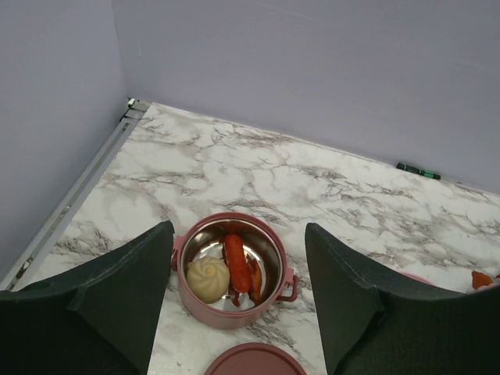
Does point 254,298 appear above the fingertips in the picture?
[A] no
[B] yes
A
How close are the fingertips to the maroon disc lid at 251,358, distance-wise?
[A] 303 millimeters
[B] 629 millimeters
A
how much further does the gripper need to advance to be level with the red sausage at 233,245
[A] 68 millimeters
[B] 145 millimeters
B
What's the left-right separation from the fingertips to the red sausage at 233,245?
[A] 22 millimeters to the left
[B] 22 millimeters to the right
A
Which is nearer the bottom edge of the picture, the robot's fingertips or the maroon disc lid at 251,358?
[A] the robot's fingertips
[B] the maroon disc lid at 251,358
B
